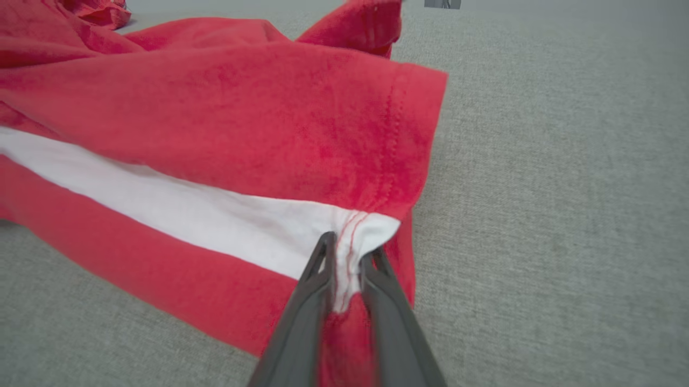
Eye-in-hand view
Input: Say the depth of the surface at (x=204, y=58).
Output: 115 mm
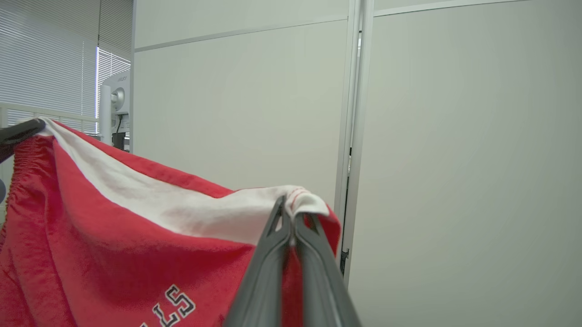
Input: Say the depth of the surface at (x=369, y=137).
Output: 703 mm
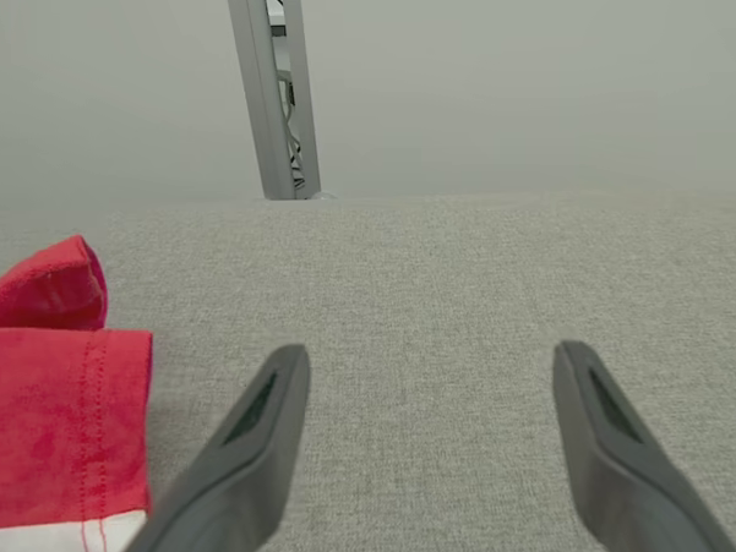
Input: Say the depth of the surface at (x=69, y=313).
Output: 224 mm
